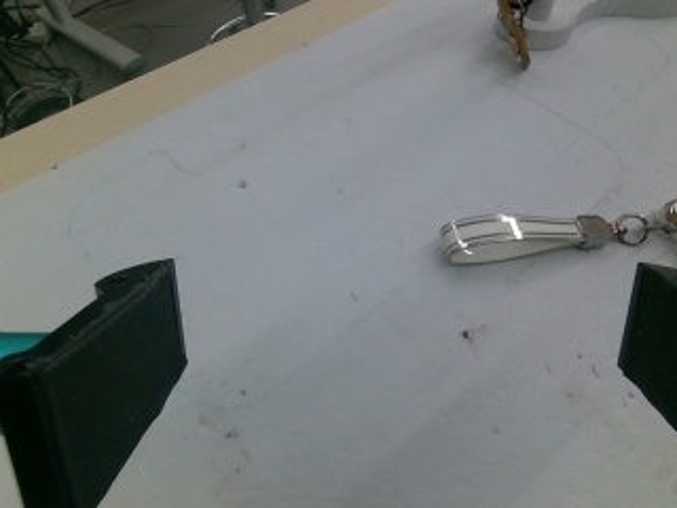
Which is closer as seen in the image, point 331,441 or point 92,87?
point 331,441

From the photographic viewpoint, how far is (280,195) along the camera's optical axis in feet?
0.90

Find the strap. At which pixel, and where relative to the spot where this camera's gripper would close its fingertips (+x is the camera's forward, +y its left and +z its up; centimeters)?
[508,233], offset (11.4, -7.1, 1.8)

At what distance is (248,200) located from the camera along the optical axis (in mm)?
273

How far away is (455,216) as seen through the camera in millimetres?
258

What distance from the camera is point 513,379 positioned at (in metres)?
0.20

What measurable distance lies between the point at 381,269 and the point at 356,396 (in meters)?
0.07

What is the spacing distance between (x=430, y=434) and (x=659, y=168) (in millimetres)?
218

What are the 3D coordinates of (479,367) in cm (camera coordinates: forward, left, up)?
(20.8, -6.5, -5.2)

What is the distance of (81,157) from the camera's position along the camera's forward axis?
301mm

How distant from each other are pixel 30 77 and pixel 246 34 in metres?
1.37

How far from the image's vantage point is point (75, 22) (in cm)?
147.2

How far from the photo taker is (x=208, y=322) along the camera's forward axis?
22.9cm

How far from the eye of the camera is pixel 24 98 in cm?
133.6

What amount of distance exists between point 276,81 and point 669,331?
1.018 feet

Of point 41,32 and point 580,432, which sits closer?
point 580,432

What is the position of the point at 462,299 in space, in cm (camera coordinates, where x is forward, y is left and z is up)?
(22.8, -6.2, -2.3)

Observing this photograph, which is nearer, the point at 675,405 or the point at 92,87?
the point at 675,405
